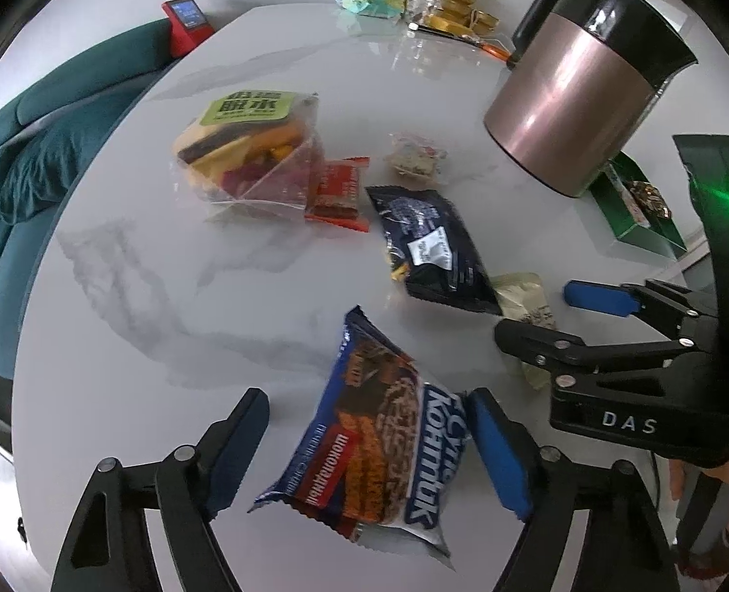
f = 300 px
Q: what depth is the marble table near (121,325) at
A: about 0.113 m
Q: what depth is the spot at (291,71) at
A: about 0.245 m
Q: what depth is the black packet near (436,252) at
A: about 0.144 m
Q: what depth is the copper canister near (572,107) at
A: about 0.167 m
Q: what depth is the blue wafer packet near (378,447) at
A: about 0.084 m
